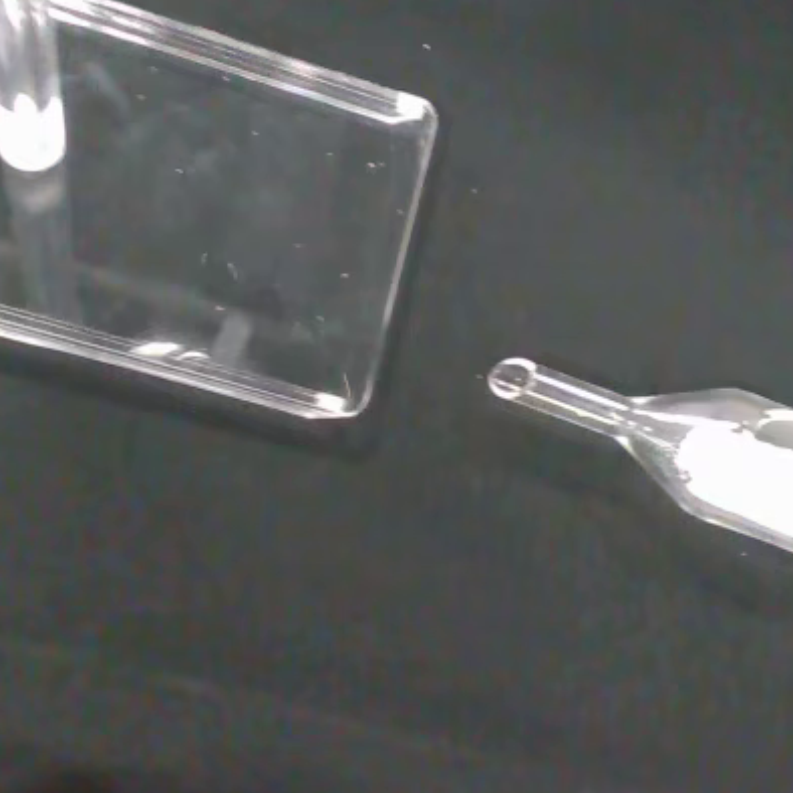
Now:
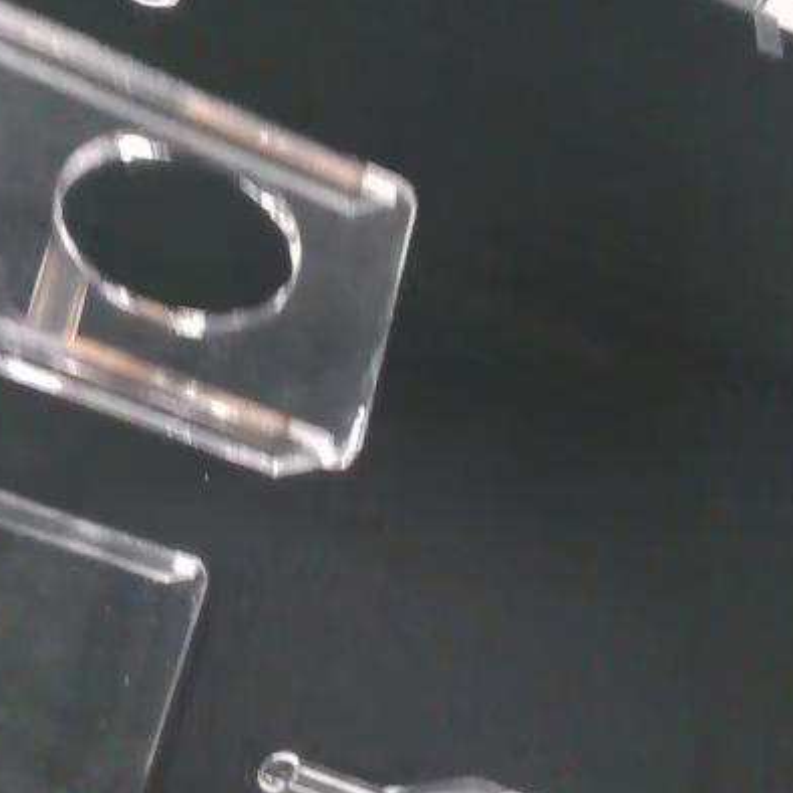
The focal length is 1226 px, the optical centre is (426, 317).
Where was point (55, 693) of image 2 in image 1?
[283, 244]
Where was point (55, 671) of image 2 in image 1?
[281, 221]
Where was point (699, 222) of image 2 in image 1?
out of view
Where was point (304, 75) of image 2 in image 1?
out of view
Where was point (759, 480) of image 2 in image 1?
out of view
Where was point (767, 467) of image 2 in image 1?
out of view
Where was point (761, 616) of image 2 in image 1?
out of view
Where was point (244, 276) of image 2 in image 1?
out of view
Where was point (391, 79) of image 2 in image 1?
out of view
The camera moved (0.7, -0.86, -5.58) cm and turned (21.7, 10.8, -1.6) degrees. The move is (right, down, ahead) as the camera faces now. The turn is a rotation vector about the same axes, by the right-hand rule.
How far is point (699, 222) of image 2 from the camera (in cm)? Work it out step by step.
Match in image 1: out of view, so can't triangulate
Estimated depth ≈ 64.1 cm
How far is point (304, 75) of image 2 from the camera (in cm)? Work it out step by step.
Match in image 1: out of view, so can't triangulate
Estimated depth ≈ 58.5 cm
